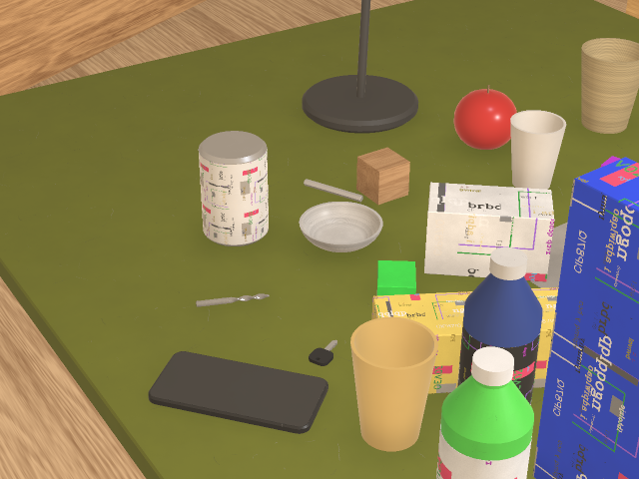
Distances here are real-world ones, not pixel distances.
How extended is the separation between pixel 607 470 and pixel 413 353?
7.69 inches

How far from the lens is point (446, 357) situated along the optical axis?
1.032 m

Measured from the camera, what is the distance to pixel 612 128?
59.13 inches

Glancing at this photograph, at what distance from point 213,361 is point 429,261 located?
271mm

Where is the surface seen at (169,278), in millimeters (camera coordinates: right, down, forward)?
(-159, 42, 1212)

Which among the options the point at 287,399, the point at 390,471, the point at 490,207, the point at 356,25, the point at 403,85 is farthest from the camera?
the point at 356,25

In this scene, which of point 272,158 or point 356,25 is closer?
point 272,158

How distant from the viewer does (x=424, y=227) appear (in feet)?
4.279

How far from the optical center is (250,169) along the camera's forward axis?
1218 millimetres

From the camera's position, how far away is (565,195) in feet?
4.489

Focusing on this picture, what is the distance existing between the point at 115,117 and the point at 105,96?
0.071 metres

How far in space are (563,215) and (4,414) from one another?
4.867 ft

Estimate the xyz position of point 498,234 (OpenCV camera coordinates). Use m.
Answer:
(0.186, -0.006, 1.185)

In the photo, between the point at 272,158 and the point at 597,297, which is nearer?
the point at 597,297

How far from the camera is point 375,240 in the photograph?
1.278 metres

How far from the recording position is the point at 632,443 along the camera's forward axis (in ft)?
2.785

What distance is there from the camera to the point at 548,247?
1186mm
